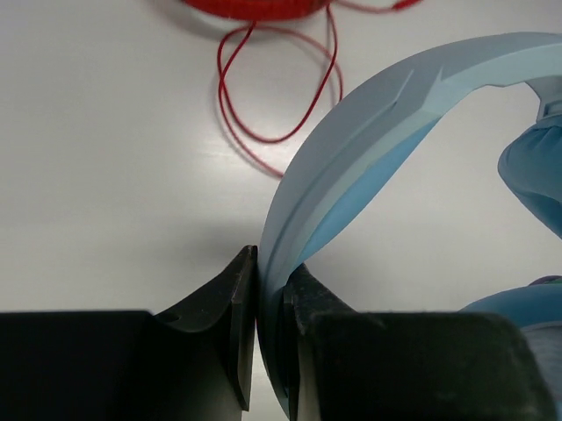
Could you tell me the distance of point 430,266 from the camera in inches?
14.34

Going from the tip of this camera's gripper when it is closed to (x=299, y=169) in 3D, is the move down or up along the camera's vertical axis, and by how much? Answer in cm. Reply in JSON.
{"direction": "up", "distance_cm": 3.0}

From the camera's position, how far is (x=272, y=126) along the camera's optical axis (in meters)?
0.314

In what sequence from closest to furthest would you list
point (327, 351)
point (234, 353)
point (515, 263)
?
point (327, 351)
point (234, 353)
point (515, 263)

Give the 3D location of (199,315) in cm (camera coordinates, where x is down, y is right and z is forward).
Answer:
(2.2, -1.8, 7.5)

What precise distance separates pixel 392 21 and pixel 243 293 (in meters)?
0.374

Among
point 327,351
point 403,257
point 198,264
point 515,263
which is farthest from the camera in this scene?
point 515,263

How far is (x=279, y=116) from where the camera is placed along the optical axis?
316mm

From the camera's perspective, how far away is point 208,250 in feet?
0.953

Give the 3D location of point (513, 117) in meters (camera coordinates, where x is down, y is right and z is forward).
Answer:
(-0.120, 0.279, 0.413)

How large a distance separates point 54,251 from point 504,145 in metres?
0.475

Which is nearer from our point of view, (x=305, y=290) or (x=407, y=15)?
(x=305, y=290)

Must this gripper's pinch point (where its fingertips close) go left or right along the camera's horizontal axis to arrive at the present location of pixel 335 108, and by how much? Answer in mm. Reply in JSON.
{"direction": "right", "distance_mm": 22}

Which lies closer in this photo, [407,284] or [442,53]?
[442,53]

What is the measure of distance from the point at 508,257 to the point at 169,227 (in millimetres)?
381

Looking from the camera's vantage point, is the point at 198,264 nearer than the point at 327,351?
No

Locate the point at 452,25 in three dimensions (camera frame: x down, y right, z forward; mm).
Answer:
(-217, 194, 389)

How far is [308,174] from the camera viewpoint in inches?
3.81

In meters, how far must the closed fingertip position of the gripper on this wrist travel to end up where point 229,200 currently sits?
0.157

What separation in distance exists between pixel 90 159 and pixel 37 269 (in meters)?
0.090

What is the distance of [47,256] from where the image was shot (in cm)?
25.3

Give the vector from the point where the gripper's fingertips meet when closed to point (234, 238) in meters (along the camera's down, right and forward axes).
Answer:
(0.003, -0.036, 0.149)

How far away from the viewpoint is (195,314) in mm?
76

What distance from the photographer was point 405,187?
0.358 metres

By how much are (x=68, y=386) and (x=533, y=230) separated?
0.504 m

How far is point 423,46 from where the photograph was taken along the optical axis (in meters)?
0.374

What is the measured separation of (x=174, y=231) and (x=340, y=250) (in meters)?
0.154
